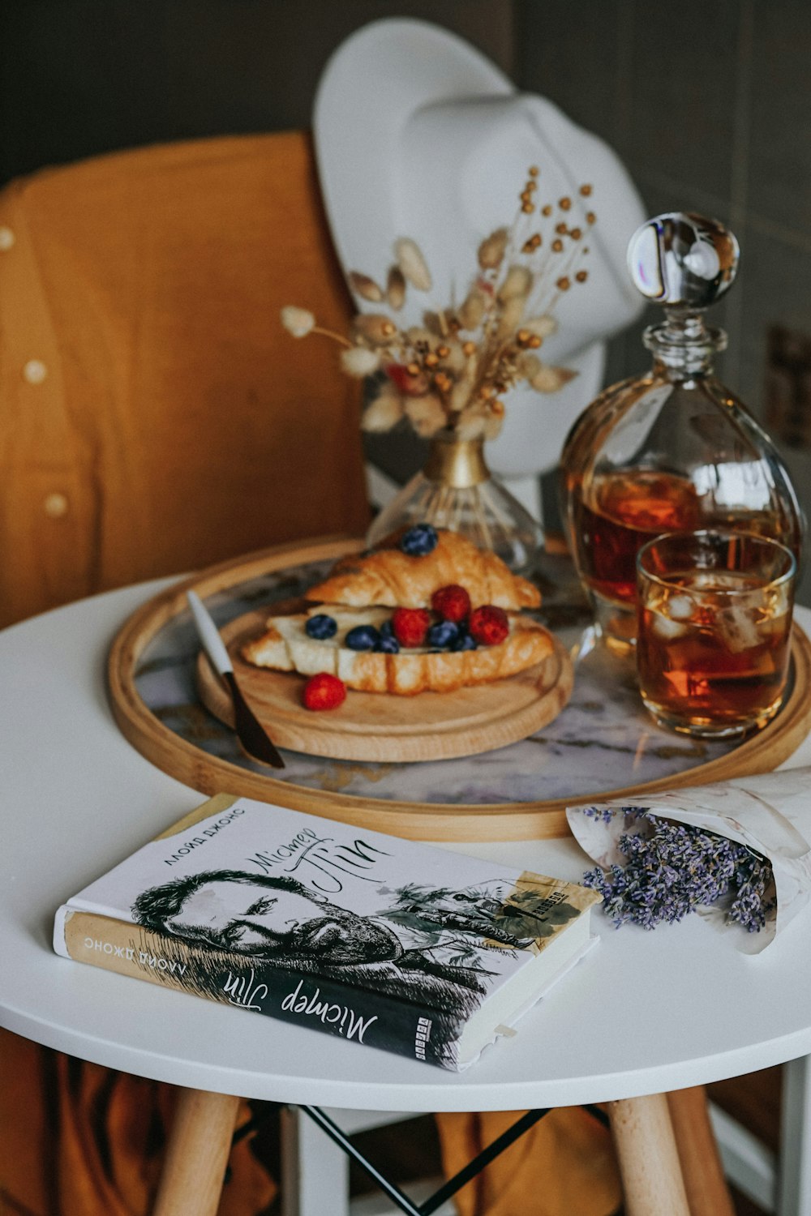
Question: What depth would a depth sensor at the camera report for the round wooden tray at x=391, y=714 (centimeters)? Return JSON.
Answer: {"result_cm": 99.1}

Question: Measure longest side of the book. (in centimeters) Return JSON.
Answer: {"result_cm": 19.6}

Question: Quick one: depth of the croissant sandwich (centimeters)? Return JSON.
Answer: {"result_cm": 101.9}

